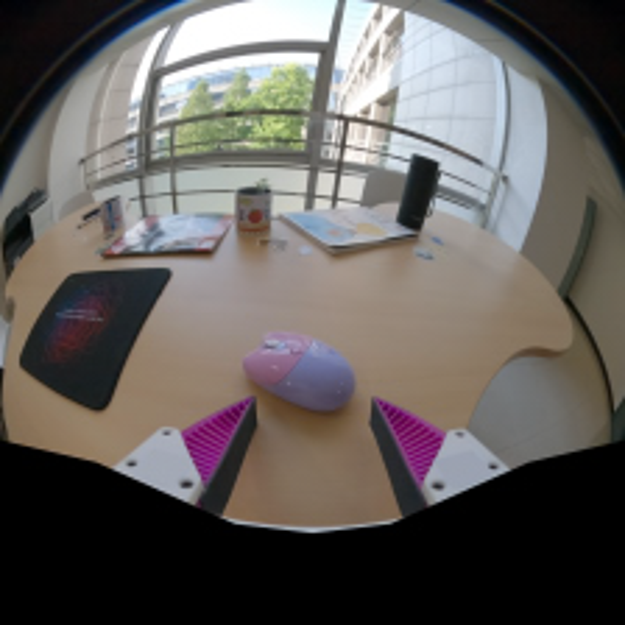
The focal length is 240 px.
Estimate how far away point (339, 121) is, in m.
1.28
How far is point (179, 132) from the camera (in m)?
1.27
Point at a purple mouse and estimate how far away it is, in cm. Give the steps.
Location: (299, 369)
Edges: (259, 348), (349, 393)
Size in the image = √((349 - 259)² + (393 - 348)²) = 101 px
True size ≈ 8.6 cm
Distance from the camera = focal length × true size / size in the image = 240 × 8.6 / 101 = 20.4 cm
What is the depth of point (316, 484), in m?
0.15
